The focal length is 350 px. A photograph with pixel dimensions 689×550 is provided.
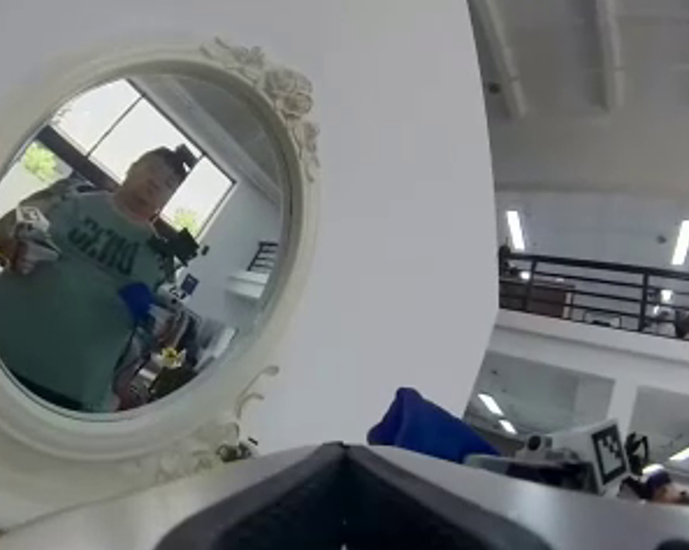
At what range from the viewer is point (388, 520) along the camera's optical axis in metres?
0.08

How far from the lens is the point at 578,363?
10.935ft

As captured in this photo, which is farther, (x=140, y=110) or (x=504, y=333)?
(x=504, y=333)

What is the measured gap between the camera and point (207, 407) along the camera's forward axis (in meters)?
0.54

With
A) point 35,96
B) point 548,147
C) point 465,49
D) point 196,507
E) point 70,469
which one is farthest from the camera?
point 548,147

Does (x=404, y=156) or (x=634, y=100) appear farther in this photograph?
(x=634, y=100)

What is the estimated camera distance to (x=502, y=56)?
425.1 cm

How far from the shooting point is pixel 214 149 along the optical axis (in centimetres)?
55.5

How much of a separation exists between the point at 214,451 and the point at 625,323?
4.66 m

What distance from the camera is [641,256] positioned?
16.082 ft

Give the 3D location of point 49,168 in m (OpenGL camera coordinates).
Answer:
(-0.380, 0.137, -0.362)

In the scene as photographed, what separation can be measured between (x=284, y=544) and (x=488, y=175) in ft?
5.72

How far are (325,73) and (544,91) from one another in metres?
5.23

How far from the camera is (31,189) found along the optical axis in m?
0.35

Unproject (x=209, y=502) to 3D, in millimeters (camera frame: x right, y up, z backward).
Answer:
(-32, -54, -71)

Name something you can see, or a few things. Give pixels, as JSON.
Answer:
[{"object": "mirror", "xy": [121, 258]}]

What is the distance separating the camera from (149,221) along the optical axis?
1.590ft

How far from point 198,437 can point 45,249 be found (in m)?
0.37
